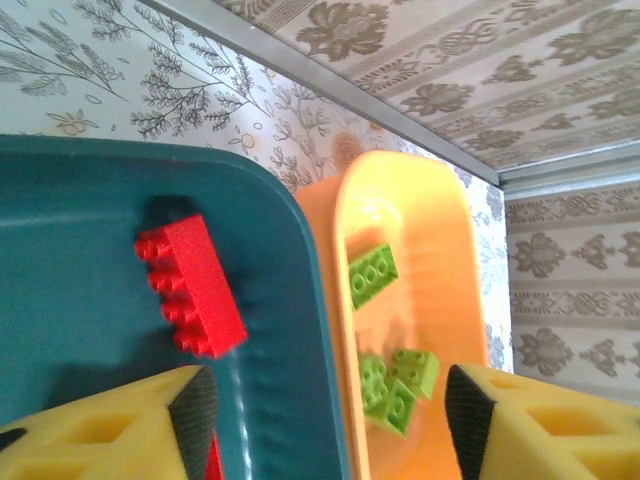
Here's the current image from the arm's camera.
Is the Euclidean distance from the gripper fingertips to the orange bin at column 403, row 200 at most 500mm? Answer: yes
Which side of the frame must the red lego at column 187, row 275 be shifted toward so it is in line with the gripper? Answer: right
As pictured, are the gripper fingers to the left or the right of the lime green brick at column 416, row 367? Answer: left
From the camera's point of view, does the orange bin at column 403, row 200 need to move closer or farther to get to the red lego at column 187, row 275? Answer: closer
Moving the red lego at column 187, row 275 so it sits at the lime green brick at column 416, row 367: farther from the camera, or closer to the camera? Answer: farther
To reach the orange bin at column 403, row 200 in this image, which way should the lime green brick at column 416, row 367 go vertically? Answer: up
